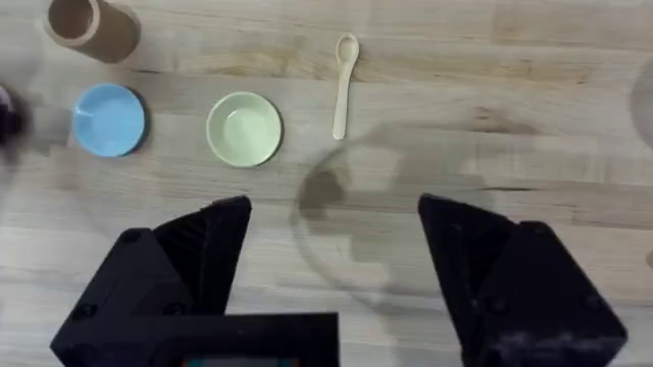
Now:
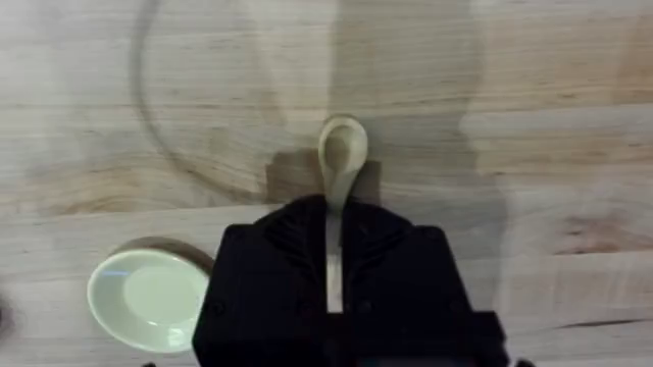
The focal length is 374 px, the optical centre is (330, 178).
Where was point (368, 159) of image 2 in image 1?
[371, 60]
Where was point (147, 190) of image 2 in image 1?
[257, 64]
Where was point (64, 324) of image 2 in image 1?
[181, 147]
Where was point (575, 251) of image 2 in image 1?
[485, 130]
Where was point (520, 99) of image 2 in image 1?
[446, 37]
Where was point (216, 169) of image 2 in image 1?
[295, 57]
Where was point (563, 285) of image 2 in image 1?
[481, 155]
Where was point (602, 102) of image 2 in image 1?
[486, 43]
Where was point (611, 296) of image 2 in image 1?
[512, 167]
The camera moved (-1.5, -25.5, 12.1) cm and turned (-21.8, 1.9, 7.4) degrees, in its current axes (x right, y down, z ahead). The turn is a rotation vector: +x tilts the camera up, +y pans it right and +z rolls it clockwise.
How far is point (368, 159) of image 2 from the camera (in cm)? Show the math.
In image 1: (371, 60)
Lens distortion: small
With the camera's turn undone = (371, 60) rotated by (21.8, -1.9, -7.4) degrees = (337, -132)
Shift in y = -132 - 159 = -291 px
Pixels from centre = -132 - 178 = -310 px
Depth = (focal length × move down - pixels from centre × move ahead) / shift = (374 × (-25.5) - (-310) × 12.1) / (-291) = (-9537 - (-3751)) / (-291) = -5786 / (-291) = 19.9 cm
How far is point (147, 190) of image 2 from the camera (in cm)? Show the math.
In image 1: (257, 64)
Lens distortion: small
With the camera's turn undone = (257, 64) rotated by (21.8, -1.9, -7.4) degrees = (198, -109)
Shift in y = -109 - 190 = -299 px
Pixels from centre = -109 - 178 = -287 px
Depth = (focal length × move down - pixels from centre × move ahead) / shift = (374 × (-25.5) - (-287) × 12.1) / (-299) = (-9537 - (-3472.7)) / (-299) = -6064.3 / (-299) = 20.3 cm
